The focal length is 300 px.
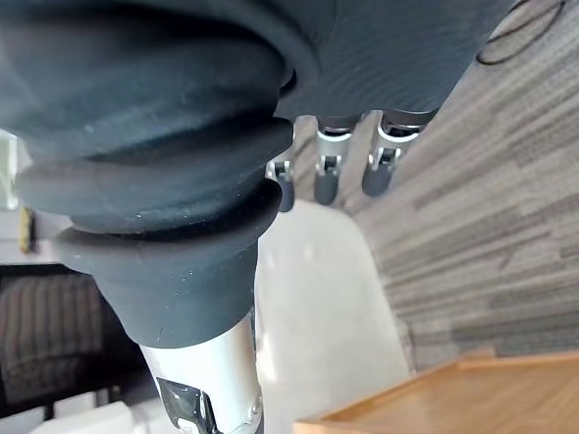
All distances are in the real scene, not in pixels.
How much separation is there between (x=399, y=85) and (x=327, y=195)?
0.355 feet

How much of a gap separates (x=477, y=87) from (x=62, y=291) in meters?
1.092

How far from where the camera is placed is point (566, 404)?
234 mm

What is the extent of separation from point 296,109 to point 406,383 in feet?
1.565

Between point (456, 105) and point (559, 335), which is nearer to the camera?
point (559, 335)

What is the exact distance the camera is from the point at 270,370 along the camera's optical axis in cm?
50.7

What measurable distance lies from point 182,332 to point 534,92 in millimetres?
633

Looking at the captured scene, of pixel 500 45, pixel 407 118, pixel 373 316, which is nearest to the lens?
pixel 407 118

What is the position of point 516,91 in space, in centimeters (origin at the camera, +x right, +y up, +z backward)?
(38.3, 21.1, -50.7)

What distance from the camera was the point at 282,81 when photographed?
0.063 m

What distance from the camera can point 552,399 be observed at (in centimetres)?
25.5

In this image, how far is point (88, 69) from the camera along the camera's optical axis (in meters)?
0.037

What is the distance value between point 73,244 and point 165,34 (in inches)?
1.57

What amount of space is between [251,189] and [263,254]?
529 millimetres

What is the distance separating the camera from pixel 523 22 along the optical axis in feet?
1.632

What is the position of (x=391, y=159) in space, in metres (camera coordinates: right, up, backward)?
(0.056, 0.031, -0.164)

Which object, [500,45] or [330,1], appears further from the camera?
[500,45]

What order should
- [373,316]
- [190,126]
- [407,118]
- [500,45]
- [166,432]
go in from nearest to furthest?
1. [190,126]
2. [407,118]
3. [166,432]
4. [500,45]
5. [373,316]

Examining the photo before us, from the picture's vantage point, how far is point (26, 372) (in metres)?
0.698

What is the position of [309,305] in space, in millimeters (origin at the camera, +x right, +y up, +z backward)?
(41, -183, -602)

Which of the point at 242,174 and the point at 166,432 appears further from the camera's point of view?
the point at 166,432

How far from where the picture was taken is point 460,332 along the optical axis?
584mm

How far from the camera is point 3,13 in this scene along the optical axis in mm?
35
